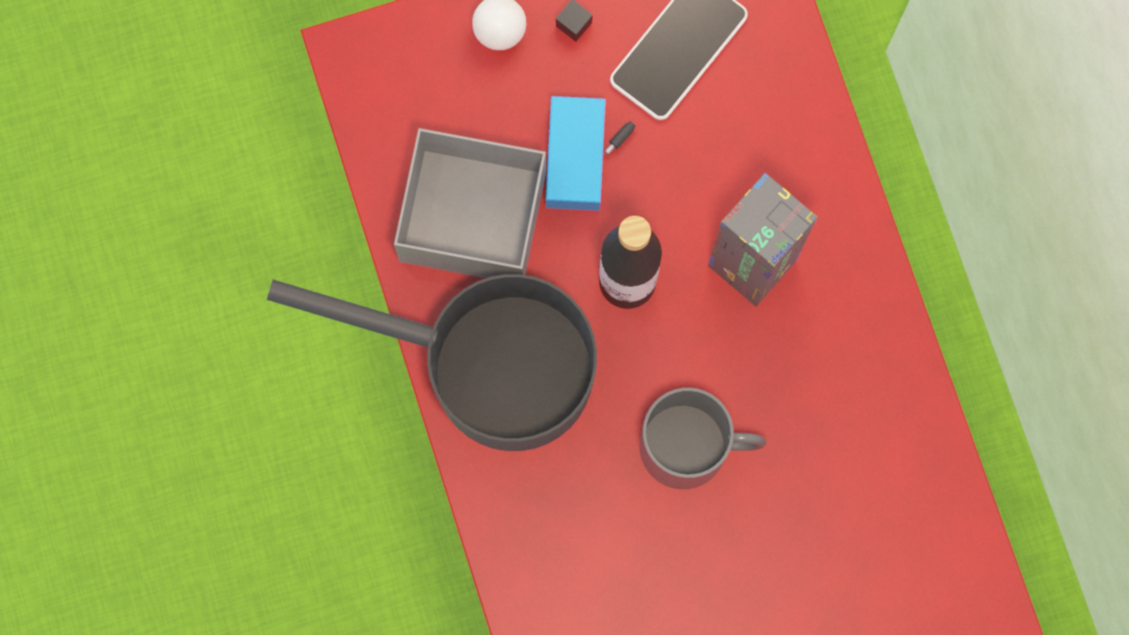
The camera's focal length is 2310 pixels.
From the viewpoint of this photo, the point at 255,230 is 3.34 m away.
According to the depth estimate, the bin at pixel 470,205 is 2.43 m from the camera.
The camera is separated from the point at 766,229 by 2.22 m.
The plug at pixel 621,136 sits 2.43 m from the camera.
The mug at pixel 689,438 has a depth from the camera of 2.38 m.
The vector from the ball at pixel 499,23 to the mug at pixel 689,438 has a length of 0.48 m.
